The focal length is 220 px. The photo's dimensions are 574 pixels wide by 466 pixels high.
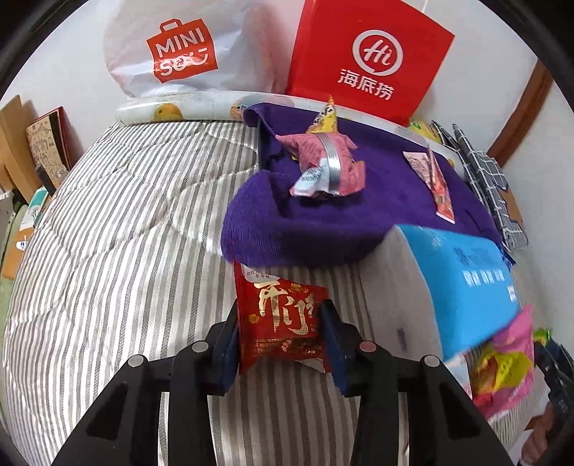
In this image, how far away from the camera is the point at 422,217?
0.220 m

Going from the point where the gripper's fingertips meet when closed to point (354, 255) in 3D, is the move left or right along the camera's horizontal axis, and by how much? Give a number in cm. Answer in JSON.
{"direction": "right", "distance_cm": 5.1}

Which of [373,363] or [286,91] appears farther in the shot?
[286,91]

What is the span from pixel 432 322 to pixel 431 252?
42 mm

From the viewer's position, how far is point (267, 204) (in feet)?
0.424

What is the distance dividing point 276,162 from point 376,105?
0.245 metres

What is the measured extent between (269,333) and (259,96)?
0.274 metres

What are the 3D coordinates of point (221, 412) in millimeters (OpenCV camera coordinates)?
(-33, 89, 93)

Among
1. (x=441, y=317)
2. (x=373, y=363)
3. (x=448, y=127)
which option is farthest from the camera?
(x=448, y=127)

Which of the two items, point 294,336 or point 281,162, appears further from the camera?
point 281,162

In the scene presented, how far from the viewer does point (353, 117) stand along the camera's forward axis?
0.860ft

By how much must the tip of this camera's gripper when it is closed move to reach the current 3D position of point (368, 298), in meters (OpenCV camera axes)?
(0.062, 0.001, 0.016)

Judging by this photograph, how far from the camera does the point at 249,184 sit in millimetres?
135

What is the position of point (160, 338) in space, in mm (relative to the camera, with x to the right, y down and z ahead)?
(-73, 53, 109)

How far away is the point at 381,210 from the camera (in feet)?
0.674

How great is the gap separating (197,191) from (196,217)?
3.1 centimetres

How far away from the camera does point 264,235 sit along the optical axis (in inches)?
5.02

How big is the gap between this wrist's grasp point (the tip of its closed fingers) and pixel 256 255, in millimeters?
35

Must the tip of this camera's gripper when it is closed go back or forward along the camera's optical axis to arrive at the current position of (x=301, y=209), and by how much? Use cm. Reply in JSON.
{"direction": "forward", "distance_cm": 4.9}

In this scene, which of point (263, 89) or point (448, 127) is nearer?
point (263, 89)

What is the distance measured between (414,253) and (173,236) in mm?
161

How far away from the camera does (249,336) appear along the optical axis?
9.0cm

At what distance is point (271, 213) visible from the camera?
12.7 cm

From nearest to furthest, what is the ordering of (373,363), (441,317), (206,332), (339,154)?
1. (373,363)
2. (441,317)
3. (206,332)
4. (339,154)

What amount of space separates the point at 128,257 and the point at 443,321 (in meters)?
0.201

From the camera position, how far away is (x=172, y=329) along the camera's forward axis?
11.4 centimetres

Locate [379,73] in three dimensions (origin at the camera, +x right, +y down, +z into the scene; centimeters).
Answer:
(15.2, -27.6, 23.9)
